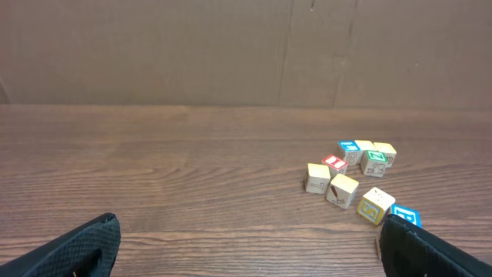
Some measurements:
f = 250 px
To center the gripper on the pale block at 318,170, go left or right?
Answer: right
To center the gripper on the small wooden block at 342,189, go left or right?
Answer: right
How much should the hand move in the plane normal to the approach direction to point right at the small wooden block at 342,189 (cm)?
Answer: right 12.5 centimeters; down 13.1 centimeters
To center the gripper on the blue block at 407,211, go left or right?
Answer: right
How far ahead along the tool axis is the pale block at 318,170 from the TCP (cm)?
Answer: approx. 23.1 centimeters
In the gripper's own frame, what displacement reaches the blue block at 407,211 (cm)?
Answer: right 19.4 centimeters; down 13.7 centimeters; forward 15.9 centimeters
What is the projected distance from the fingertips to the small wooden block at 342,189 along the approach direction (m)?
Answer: approx. 0.194 meters
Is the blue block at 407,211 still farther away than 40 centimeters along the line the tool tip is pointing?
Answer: no
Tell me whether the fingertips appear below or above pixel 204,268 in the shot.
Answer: above
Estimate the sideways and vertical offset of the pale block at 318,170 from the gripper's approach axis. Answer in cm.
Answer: right 10.2 centimeters; down 12.5 centimeters
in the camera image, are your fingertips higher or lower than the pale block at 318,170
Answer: lower
